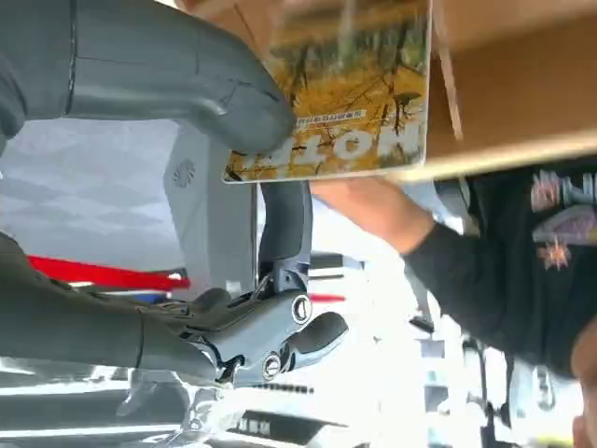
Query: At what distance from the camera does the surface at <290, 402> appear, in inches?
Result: 184.4 inches
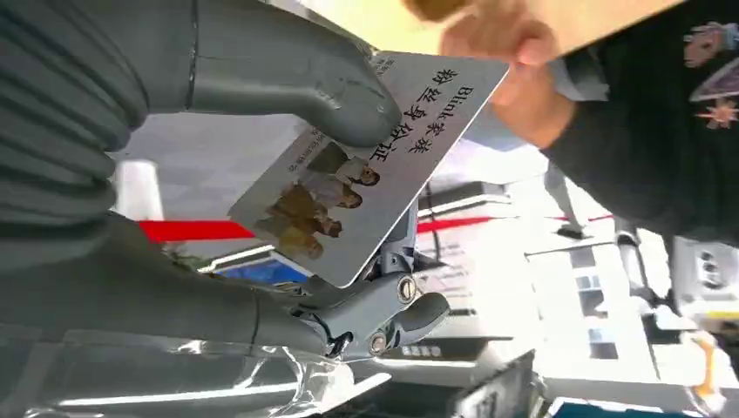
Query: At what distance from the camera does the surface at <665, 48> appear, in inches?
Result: 25.2 inches
